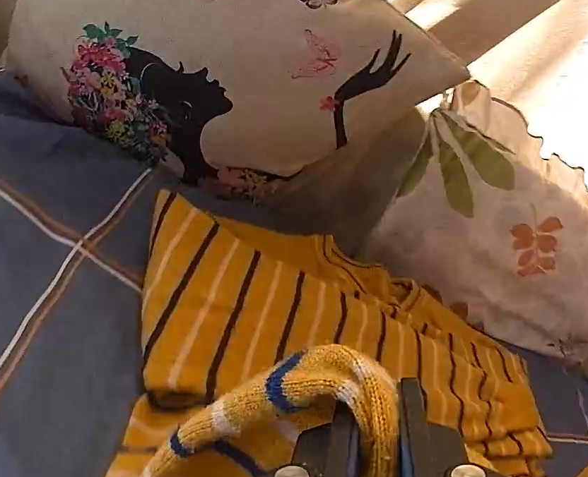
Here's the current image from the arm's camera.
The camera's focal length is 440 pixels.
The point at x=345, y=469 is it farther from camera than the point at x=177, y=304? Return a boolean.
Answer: False
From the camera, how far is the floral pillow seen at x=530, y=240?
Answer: 428 mm
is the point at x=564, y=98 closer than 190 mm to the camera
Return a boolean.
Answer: False
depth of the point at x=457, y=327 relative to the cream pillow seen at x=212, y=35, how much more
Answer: 171 mm
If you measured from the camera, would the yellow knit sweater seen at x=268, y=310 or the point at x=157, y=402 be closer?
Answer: The point at x=157, y=402
